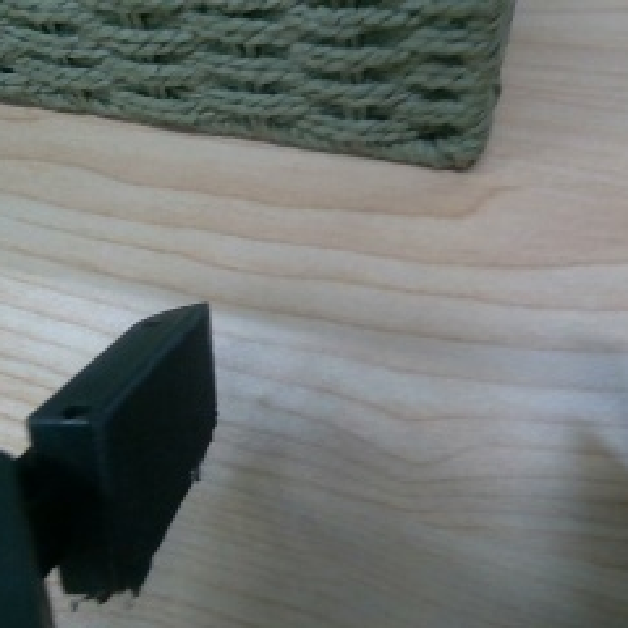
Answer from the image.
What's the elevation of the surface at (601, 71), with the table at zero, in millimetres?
0 mm
